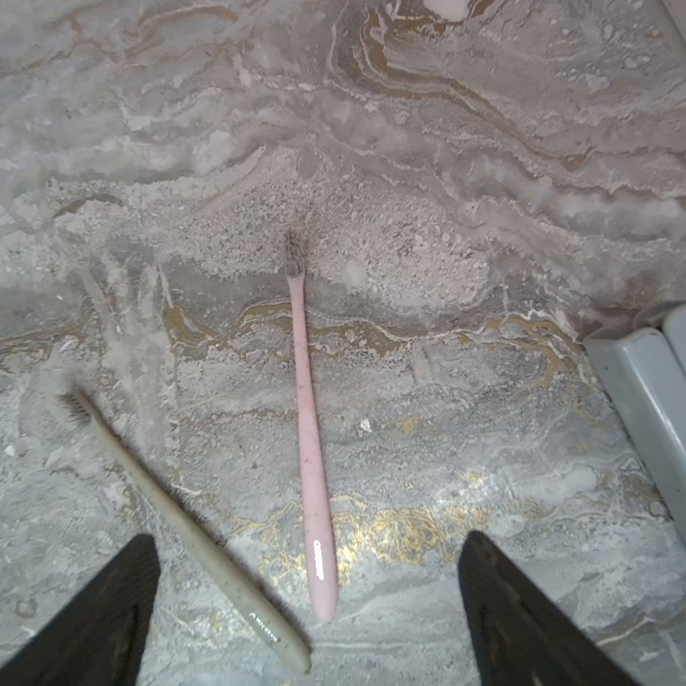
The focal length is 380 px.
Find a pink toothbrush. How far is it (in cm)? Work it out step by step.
Location: (312, 479)
Edges: (298, 233), (324, 622)
Apparent size = √((324 - 298)² + (622 - 233)²) = 390 px
Physical size ≈ 18.9 cm
Distance = focal length · physical size / apparent size = 380 · 18.9 / 390 = 18.4 cm
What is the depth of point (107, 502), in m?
0.213
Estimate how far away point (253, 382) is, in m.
0.202
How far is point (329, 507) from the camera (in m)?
0.199
